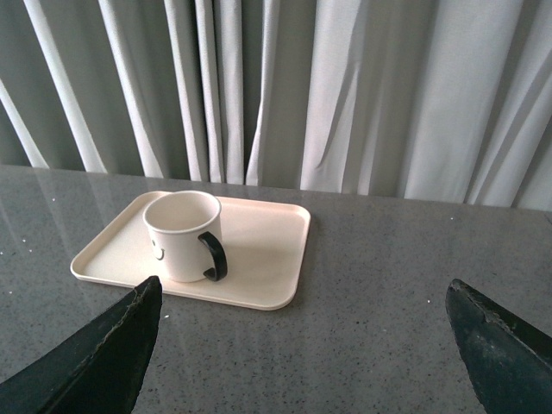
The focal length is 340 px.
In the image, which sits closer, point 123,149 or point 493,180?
point 493,180

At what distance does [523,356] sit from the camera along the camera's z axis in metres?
0.07

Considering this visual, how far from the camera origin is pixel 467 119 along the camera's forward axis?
1.686 ft

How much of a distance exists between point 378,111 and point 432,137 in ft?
0.32

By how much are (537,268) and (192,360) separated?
1.523 feet

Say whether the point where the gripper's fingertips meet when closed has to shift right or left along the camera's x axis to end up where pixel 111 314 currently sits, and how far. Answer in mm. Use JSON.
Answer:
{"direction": "left", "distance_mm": 46}

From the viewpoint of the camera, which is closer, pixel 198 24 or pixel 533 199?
pixel 198 24

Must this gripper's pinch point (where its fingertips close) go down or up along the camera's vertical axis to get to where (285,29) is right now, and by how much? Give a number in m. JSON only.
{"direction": "up", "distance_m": 0.294}

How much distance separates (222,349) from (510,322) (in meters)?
0.33

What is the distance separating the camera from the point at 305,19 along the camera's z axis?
0.50m

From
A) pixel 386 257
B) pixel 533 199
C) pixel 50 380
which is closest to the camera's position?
pixel 50 380

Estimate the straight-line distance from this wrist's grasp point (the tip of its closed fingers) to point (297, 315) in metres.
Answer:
0.32

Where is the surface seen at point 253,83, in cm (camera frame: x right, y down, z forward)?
(-3.8, -21.1, 56.6)

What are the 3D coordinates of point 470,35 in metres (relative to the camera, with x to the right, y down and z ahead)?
(0.259, -0.234, 0.453)

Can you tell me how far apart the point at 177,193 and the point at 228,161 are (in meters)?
0.21

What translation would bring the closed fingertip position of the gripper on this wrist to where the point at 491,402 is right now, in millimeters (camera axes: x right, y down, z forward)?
(44, 23, -19)

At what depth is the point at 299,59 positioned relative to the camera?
53.8 cm

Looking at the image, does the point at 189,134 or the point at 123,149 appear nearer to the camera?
the point at 189,134

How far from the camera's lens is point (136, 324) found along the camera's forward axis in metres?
0.08

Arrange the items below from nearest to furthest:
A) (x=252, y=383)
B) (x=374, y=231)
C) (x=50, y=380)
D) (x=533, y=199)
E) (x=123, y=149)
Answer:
1. (x=50, y=380)
2. (x=252, y=383)
3. (x=374, y=231)
4. (x=533, y=199)
5. (x=123, y=149)

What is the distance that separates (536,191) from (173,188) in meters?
0.64

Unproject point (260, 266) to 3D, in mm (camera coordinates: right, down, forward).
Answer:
(-21, 75, 468)

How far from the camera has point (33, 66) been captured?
2.106 ft

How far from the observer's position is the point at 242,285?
43.6 cm

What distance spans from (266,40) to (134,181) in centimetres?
37.9

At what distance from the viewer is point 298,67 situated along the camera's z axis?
0.55 meters

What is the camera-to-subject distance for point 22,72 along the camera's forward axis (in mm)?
642
